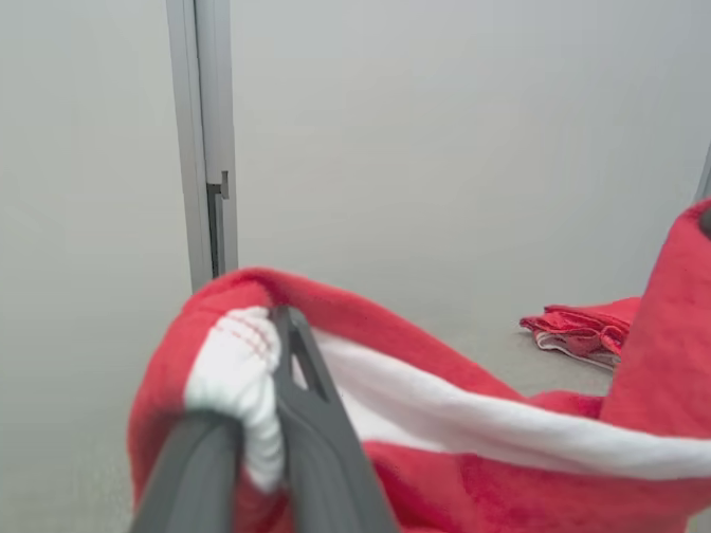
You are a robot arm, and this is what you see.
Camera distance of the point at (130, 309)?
609 mm, roughly.
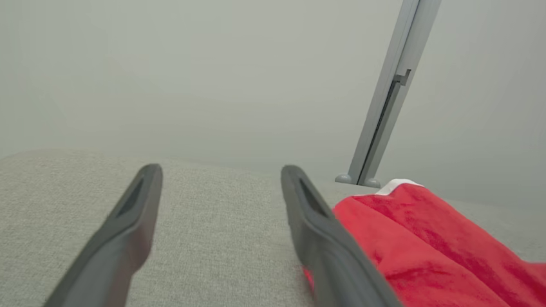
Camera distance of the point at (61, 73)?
681 mm, roughly.
